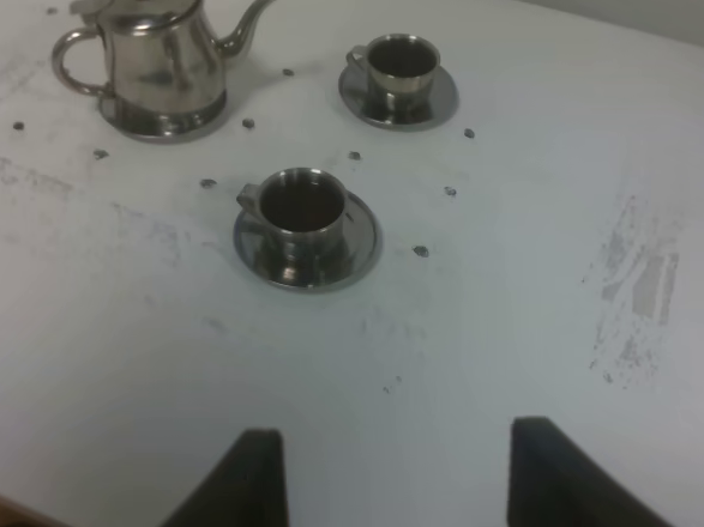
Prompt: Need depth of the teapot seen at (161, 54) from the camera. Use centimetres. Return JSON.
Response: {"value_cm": 49.8}

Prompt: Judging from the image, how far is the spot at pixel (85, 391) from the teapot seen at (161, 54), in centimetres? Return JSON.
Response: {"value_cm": 23.3}

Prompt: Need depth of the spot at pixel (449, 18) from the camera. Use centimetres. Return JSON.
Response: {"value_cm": 67.4}

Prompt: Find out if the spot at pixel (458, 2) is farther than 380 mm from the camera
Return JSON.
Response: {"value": true}

